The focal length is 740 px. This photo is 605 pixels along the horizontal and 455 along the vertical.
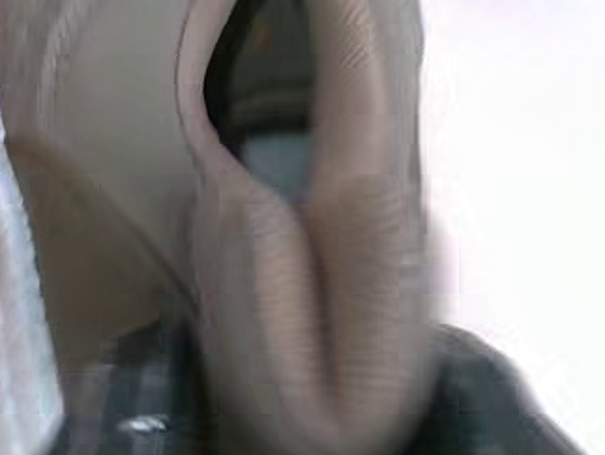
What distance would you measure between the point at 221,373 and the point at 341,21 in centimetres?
4.4

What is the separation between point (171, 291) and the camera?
9.4 centimetres

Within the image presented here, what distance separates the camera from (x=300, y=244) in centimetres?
7.5

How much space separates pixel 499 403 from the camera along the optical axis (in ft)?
0.232

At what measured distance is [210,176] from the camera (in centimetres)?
8.5

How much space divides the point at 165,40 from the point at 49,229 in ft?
0.108

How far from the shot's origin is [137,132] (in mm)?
99

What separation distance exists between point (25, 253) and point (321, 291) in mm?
59

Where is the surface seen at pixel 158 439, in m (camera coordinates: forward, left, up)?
(0.063, 0.013, -0.019)

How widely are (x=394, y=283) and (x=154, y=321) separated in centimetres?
3.5

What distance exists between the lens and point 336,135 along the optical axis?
0.085m

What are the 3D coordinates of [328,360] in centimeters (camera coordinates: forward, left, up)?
(7.2, -0.2, -1.3)

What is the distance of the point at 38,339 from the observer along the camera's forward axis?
11.2 centimetres

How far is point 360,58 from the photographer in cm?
8.6

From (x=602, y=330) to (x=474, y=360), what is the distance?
12.8 centimetres

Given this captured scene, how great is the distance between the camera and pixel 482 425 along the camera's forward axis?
2.71 inches

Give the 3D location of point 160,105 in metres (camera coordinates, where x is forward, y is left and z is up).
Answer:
(0.099, 0.020, 0.016)

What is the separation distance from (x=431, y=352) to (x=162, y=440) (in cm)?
2.8
